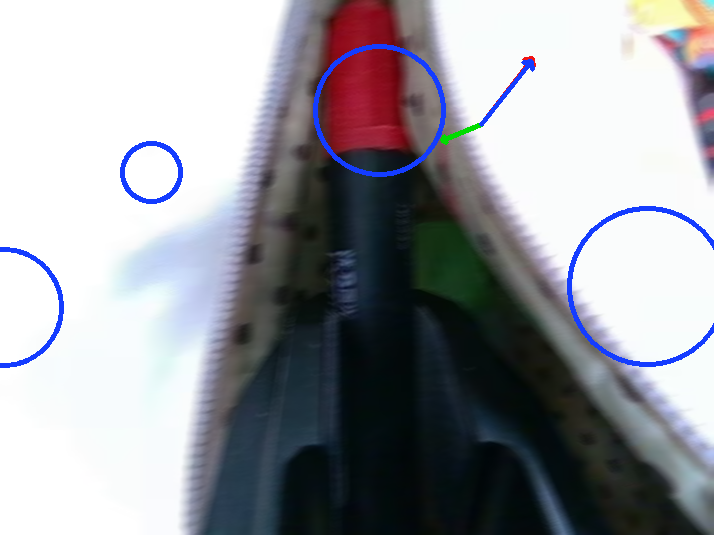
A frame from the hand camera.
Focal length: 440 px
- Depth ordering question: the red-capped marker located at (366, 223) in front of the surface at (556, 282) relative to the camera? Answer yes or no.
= no
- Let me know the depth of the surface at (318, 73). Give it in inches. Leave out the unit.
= 3.5
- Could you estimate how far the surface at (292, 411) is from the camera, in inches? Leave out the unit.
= 2.4
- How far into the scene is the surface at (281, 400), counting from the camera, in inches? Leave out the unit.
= 2.5
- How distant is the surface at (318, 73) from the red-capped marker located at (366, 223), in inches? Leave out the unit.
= 1.3
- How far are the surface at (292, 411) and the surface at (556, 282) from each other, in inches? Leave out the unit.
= 1.6
